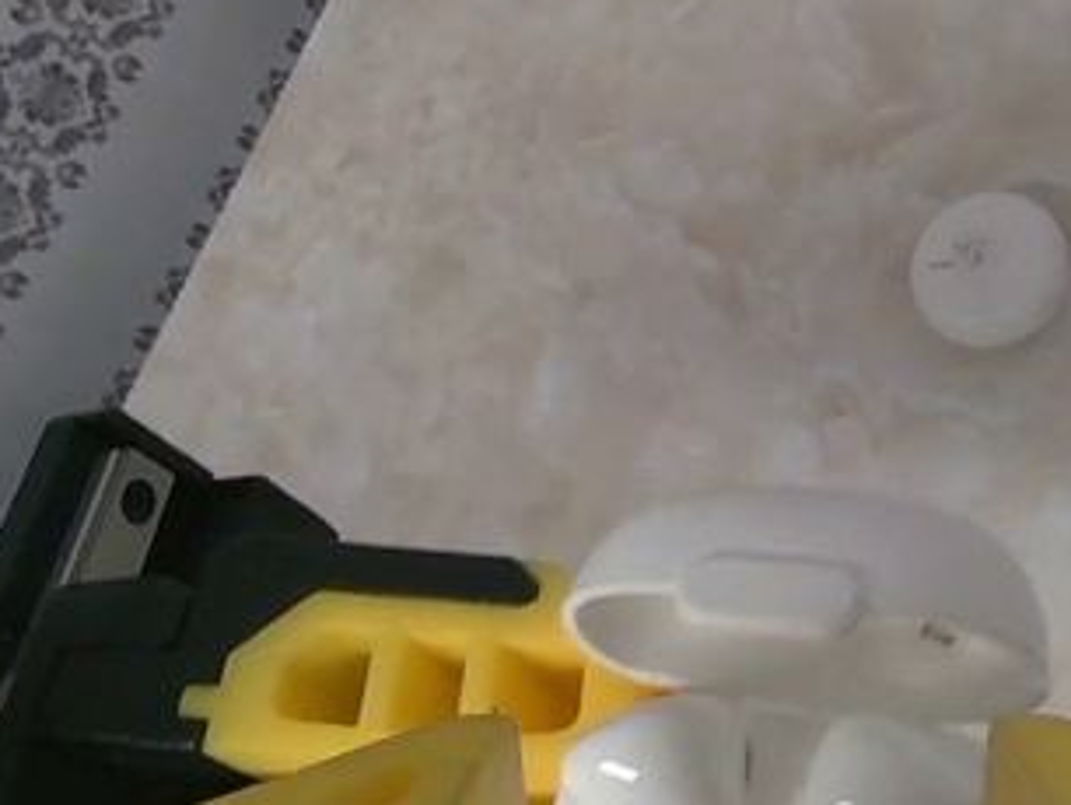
1. To put the charging case at (x=810, y=607) where the small round white disc is, should it go right or left in the photo?
right
2. Is the small round white disc narrow enough for fingers limited to a 0.74 in opening? True or false?
false
3. Does the charging case at (x=810, y=607) lie farther from the camera than the small round white disc, or closer to it?
closer
4. To be horizontally centred in the wrist-camera photo, does the earbud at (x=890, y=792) need to move right or left?
left
5. To be at the small round white disc, must the earbud go farther from the camera or closer to it?
farther
